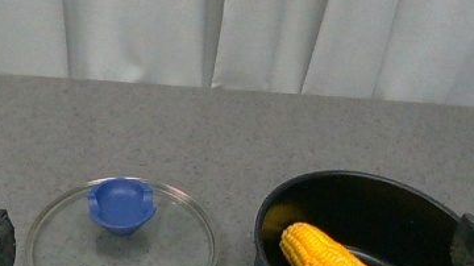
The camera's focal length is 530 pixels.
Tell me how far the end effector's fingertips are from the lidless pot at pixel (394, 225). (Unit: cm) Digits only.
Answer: 39
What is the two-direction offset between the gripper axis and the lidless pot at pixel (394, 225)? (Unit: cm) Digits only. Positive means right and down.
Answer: [17, 22]
